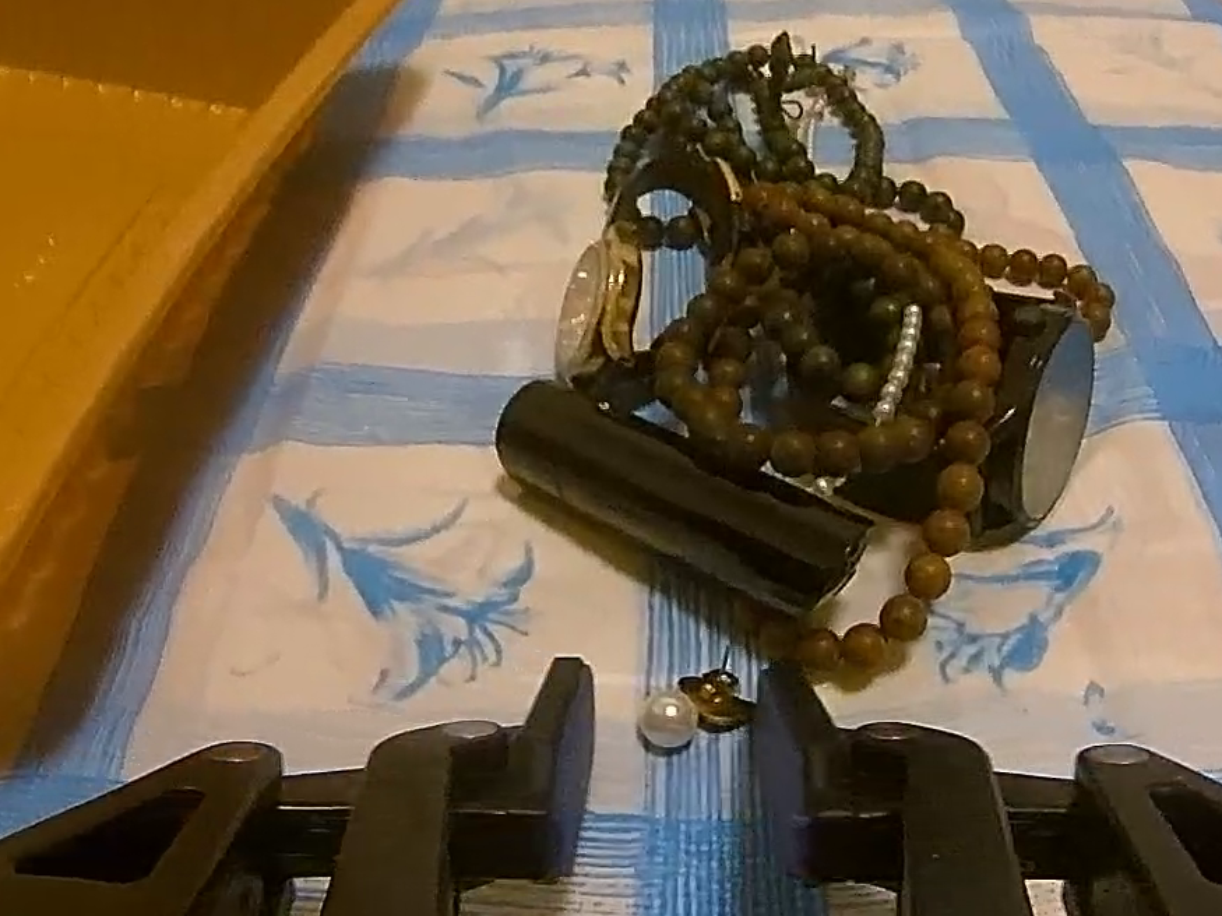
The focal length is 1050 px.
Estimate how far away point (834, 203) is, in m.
0.25
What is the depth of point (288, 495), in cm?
20.9
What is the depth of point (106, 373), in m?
0.17
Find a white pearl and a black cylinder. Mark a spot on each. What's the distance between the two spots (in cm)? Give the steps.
White pearl: pixel (664, 721), depth ≈ 16.5 cm
Black cylinder: pixel (764, 538), depth ≈ 17.1 cm
Offset across the image ≈ 3.4 cm
Depth offset = 17.1 − 16.5 = 0.6 cm
Distance = √(offset across the image² + depth offset²) = √(3.4² + 0.6²) = 3.5 cm
